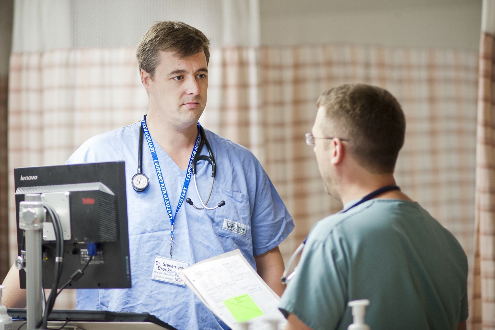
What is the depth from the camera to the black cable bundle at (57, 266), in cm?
270.7
